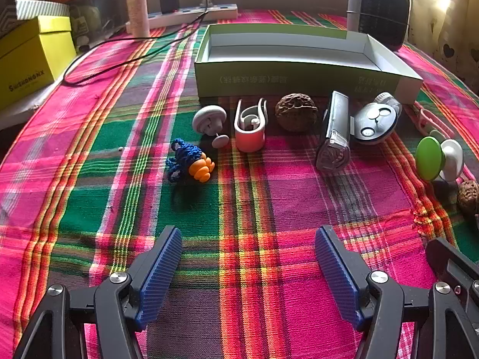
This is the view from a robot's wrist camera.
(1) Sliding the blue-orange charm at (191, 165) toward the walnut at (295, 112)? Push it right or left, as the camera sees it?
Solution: Right
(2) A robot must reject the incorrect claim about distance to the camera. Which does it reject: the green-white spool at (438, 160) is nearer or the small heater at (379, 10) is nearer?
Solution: The small heater is nearer
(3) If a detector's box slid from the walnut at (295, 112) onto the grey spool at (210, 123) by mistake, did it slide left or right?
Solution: Left
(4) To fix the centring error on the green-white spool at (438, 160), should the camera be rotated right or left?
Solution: Right
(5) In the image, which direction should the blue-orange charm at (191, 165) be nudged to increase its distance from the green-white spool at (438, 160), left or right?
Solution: Left
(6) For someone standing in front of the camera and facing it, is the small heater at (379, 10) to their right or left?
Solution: Left
